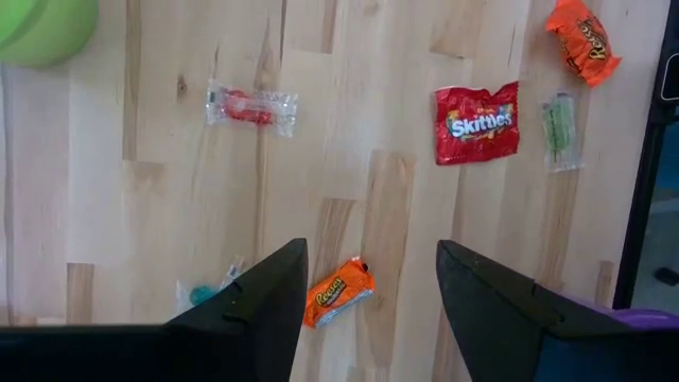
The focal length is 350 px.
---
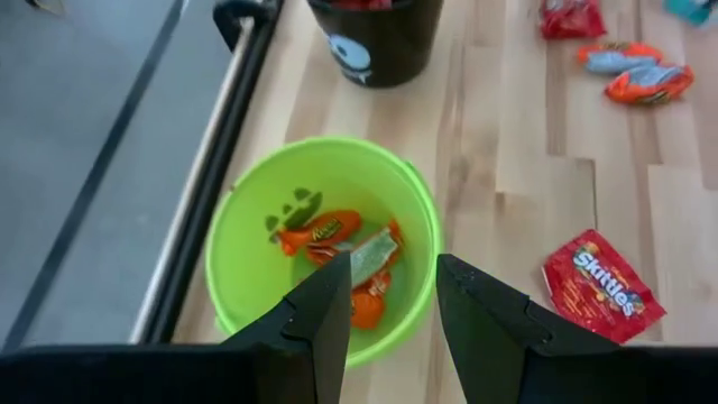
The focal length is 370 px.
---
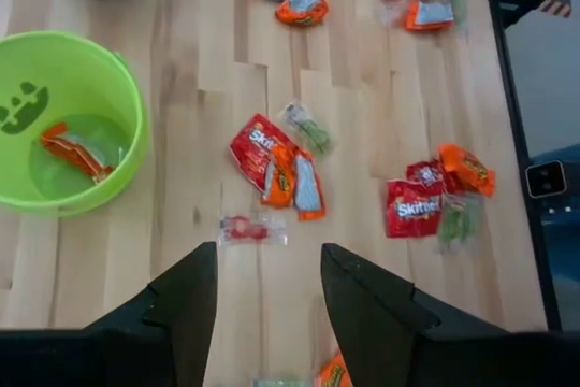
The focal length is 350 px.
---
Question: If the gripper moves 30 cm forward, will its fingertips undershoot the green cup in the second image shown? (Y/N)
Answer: N.

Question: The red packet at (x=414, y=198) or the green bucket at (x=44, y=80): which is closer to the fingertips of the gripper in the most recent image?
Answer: green bucket

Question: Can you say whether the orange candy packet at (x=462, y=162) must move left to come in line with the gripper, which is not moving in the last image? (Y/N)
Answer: Y.

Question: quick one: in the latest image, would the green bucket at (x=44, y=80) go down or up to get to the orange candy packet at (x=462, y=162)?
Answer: down

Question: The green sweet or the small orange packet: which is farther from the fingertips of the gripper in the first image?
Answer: green sweet

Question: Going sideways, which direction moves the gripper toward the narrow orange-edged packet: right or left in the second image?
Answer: left

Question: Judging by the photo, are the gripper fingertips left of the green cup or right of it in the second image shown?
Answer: right

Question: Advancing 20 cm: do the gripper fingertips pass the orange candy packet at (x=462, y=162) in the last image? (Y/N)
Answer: N.

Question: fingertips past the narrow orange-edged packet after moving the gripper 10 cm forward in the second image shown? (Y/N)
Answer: N.

